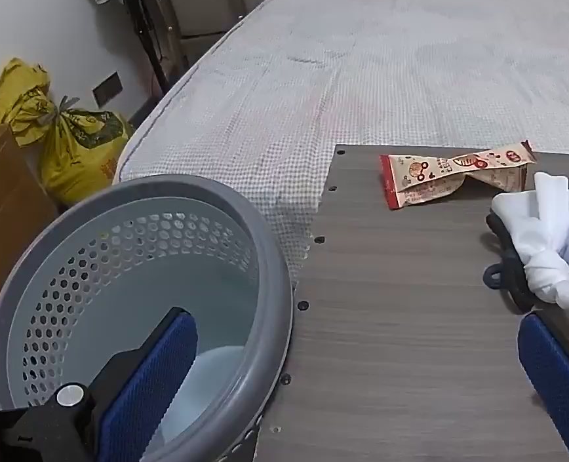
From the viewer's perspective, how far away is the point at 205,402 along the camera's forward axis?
16.82 inches

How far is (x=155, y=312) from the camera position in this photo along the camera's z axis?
43.4 cm

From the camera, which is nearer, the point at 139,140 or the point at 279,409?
the point at 279,409

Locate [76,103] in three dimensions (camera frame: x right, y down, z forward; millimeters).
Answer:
(-739, -412, 1212)

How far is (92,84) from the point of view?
1442 millimetres

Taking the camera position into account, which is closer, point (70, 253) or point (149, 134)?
point (70, 253)

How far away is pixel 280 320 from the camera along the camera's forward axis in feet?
0.768

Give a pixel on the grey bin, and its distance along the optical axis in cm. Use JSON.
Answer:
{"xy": [149, 286], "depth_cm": 41.8}

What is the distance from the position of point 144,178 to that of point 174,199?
3.5 centimetres

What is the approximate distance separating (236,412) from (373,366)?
0.087 m

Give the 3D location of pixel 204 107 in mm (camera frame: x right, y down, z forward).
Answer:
(-145, -211, 673)

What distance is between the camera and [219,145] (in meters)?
0.583

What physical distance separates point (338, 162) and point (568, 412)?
313 mm

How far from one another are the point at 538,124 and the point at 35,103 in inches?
52.45

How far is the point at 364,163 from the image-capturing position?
0.354 metres

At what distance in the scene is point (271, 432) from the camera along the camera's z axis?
0.216 meters

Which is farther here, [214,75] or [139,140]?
[214,75]

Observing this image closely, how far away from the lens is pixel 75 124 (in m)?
1.181
